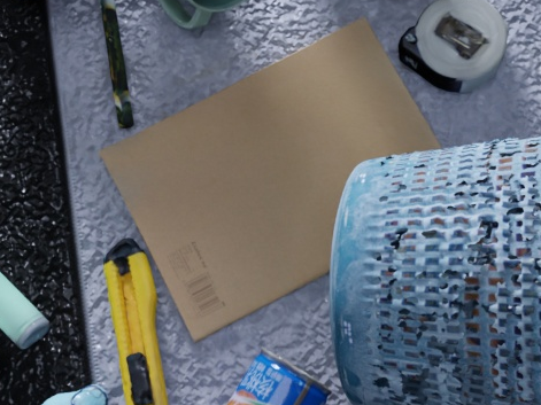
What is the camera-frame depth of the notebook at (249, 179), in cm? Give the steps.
Edge pixels: (148, 250), (422, 111)
True span parallel to the image plane ≈ 21.0 cm
Apparent span = sqrt((422 - 148)^2 + (250 - 111)^2) = 307 px
Focal length ≈ 1050 px
Depth = focal length * true span / apparent span = 1050 * 21.0 / 307 = 71.8 cm
